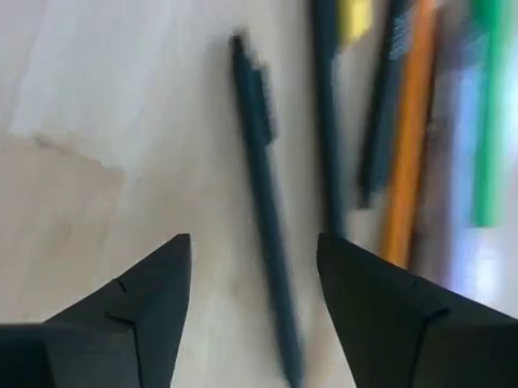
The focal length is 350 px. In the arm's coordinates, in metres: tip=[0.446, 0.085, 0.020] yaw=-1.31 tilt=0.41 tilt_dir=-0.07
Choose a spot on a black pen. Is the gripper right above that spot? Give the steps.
Black pen: at (266, 216)
Spot straight below the gripper: (249, 244)
Gap right in the image: about 0.006 m
Gap up in the image: about 0.011 m
Image right, in the arm's axes = (cos(yaw), sin(yaw)) = (cos(-1.31), sin(-1.31)) = (0.258, -0.966)
Image up, in the arm's axes = (-sin(yaw), cos(yaw)) = (0.966, 0.258)
Move = gap right * image right + gap up * image up = 0.006 * (0.258, -0.966) + 0.011 * (0.966, 0.258) = (0.012, -0.003) m
New position = tip + move = (0.446, 0.085) + (0.012, -0.003) = (0.458, 0.082) m
Distance to move = sqrt(0.012^2 + (-0.003)^2) = 0.012 m
Lined up (within 0.02 m)? 0.012 < 0.02, so yes
